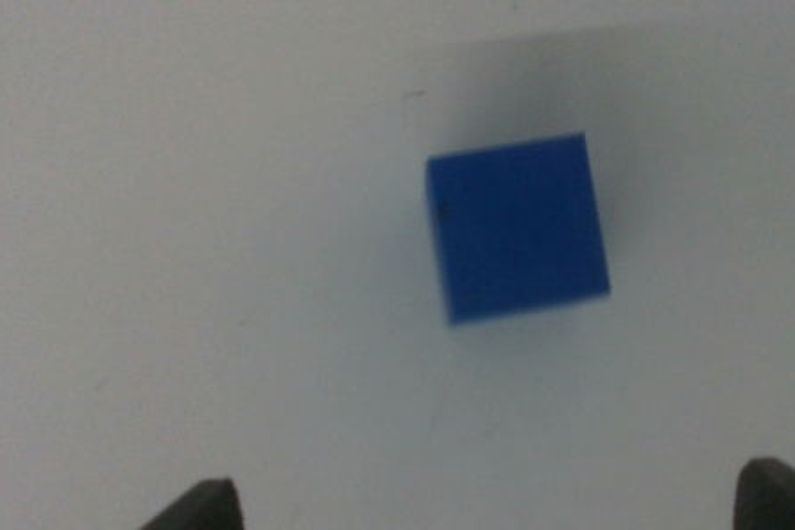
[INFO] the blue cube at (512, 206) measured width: 0.053 metres
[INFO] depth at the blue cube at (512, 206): 0.260 metres
